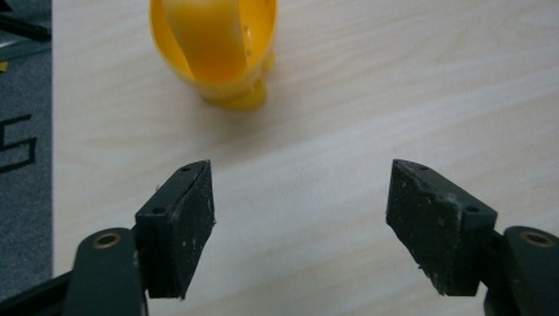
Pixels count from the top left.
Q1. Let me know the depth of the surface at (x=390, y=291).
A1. 6.1 inches

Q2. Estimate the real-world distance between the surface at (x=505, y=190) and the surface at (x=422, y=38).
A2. 5.2 inches

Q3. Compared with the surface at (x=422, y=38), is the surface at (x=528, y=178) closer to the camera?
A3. yes

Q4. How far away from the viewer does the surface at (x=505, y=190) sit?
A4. 7.0 inches

